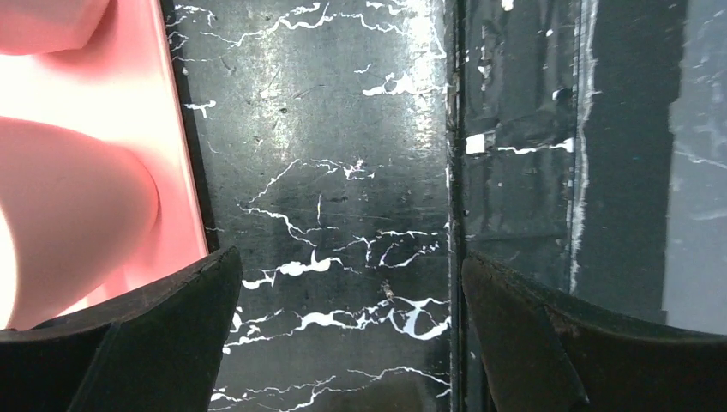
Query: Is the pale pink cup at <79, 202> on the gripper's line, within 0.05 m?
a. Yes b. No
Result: b
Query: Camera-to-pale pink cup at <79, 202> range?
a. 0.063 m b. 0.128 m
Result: b
